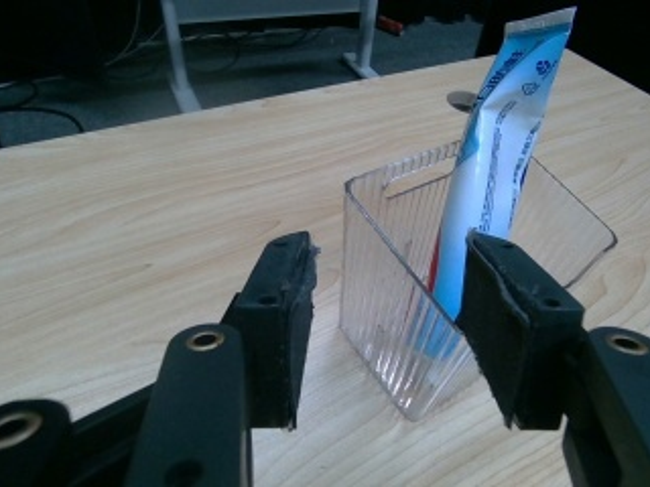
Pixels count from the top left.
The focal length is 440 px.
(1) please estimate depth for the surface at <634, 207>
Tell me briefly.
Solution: About 15.3 inches from the camera.
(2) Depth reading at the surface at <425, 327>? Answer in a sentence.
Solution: That's 7.3 inches.
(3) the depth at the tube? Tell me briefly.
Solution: About 8.6 inches from the camera.
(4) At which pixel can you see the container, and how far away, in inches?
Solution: <403, 321>, 7.9 inches
